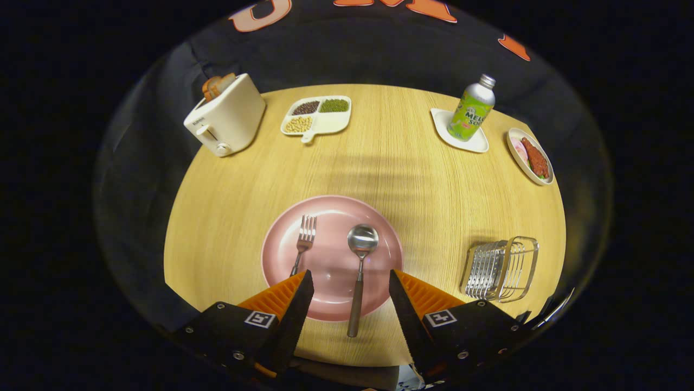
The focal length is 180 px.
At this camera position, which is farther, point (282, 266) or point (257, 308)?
point (282, 266)

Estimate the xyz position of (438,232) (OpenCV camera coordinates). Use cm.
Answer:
(13.6, 5.3, 25.4)

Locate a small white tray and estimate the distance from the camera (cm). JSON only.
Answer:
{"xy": [476, 142], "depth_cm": 30.5}

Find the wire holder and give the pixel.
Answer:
(501, 269)

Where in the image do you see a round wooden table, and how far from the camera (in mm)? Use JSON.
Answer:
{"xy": [379, 163], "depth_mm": 310}

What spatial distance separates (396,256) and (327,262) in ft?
0.329

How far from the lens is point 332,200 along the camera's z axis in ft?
0.883

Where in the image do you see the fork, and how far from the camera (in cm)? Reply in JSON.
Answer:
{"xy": [303, 245], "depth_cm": 25.4}

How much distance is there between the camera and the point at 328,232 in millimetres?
264

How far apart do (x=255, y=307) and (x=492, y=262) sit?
0.257 metres

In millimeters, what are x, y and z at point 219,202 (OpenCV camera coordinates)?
(-292, -1, 312)

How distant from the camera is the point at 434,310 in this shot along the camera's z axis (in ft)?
0.255

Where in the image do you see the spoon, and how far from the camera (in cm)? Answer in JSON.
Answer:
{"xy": [359, 271], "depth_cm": 23.4}

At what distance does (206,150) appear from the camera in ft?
1.274

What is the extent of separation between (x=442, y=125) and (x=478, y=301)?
0.398m

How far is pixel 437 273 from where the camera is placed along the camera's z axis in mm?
229

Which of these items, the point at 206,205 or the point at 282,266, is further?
the point at 206,205

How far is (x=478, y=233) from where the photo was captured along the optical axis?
244 millimetres

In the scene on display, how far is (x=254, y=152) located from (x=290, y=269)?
304 mm

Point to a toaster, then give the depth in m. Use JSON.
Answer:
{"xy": [228, 116], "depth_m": 0.250}

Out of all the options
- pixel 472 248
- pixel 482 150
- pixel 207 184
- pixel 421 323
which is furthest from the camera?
pixel 207 184

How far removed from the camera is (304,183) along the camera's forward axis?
0.308 meters

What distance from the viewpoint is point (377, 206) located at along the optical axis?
0.920 ft
